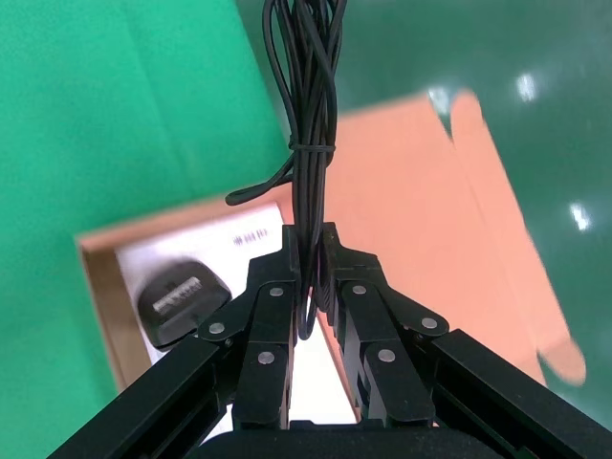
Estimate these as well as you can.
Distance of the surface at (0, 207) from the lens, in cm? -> 28.4 cm
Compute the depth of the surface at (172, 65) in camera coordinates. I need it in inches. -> 14.6 in
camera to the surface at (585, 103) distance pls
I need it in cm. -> 56.2 cm
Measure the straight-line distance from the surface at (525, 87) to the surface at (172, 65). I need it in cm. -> 40.9 cm
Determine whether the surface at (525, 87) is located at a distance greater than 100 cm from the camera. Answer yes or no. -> no
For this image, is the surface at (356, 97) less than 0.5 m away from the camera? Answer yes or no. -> yes
